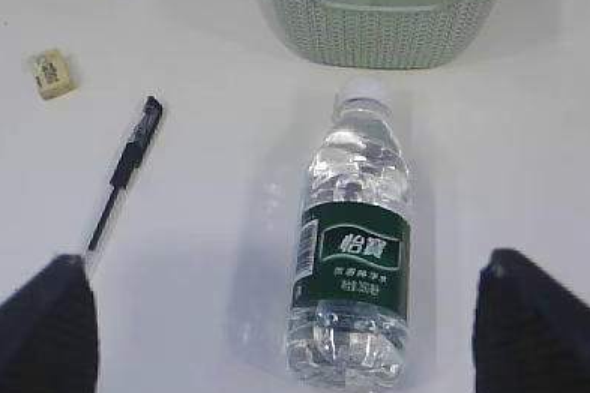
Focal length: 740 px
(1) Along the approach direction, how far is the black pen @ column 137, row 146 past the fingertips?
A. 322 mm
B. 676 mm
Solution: A. 322 mm
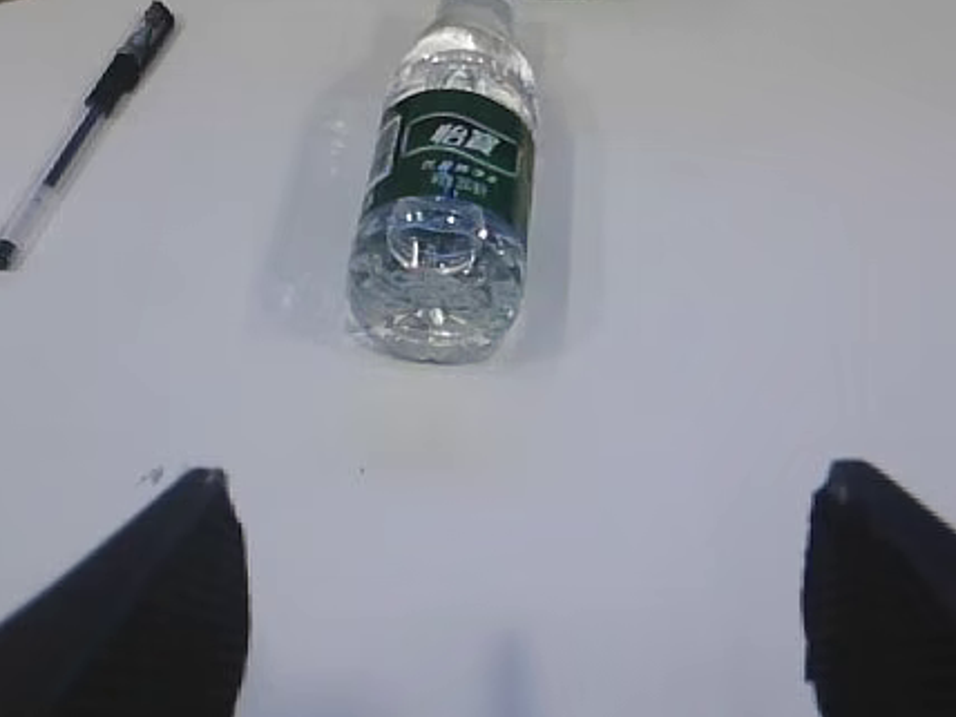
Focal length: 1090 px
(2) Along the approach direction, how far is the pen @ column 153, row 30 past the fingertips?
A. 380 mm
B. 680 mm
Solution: A. 380 mm
